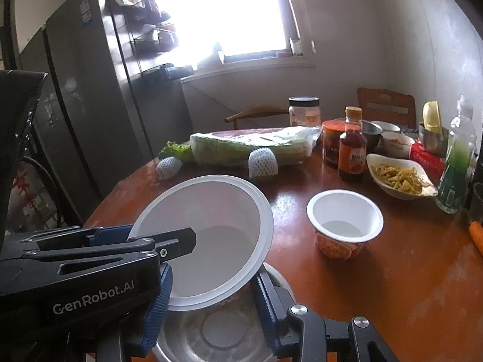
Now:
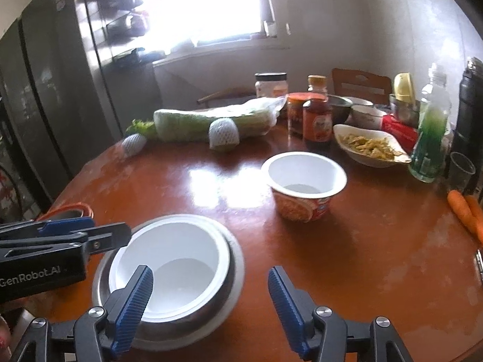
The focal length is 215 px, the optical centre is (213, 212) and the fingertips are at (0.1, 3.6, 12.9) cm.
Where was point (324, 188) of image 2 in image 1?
[363, 228]
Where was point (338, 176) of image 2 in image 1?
[375, 217]
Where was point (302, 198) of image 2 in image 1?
[345, 241]
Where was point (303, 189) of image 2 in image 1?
[343, 229]
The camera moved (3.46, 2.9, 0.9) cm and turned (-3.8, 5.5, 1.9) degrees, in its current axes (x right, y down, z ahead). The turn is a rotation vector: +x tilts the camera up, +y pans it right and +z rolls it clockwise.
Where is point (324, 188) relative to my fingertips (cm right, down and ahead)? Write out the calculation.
Same point in image 1: (363, 228)
Lens distortion: too large to triangulate
Depth by eye ≈ 26.9 cm
Right of the camera ≈ 15.6 cm
Down from the camera ≈ -3.4 cm
From the fingertips = (right, down, depth) - fingertips = (15.6, -3.4, 26.9) - (0.1, 3.6, 12.9) = (15.5, -7.0, 14.0) cm
Is that point where the fingertips would close? no
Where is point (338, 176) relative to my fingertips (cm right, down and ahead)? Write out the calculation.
Same point in image 1: (375, 217)
Lens distortion: too large to triangulate
Depth by eye ≈ 23.4 cm
Right of the camera ≈ 15.8 cm
Down from the camera ≈ -4.5 cm
From the fingertips = (right, down, depth) - fingertips = (15.8, -4.5, 23.4) - (0.1, 3.6, 12.9) = (15.7, -8.1, 10.5) cm
Is that point where the fingertips would close? no
